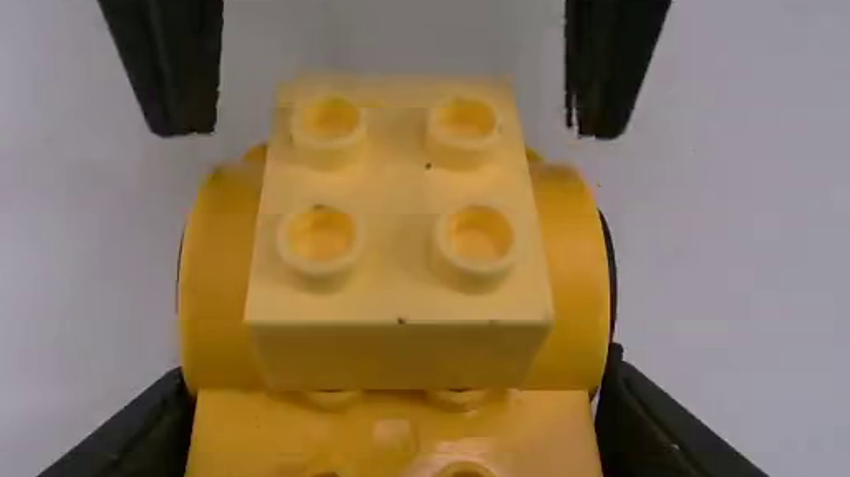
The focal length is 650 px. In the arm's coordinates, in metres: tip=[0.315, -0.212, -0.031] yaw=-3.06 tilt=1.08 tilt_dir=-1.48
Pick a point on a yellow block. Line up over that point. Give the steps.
Yellow block: at (400, 269)
Where the gripper would land: (400, 401)
Error right in the picture ≈ 0.001 m
Error up in the picture ≈ 0.006 m
Picture right, in the arm's axes = (cos(yaw), sin(yaw)) = (cos(-3.06), sin(-3.06)) = (-0.997, -0.082)
Picture up, in the arm's axes = (-sin(yaw), cos(yaw)) = (0.082, -0.997)
Move = error right × picture right + error up × picture up = 0.001 × (-0.997, -0.082) + 0.006 × (0.082, -0.997) = (-0.001, -0.006) m
Target = tip + move = (0.315, -0.212) + (-0.001, -0.006) = (0.314, -0.218) m
Distance to move = √((-0.001)² + (-0.006)²) = 0.006 m
Lined up before the move (within 0.02 m)? 0.006 < 0.02, so yes
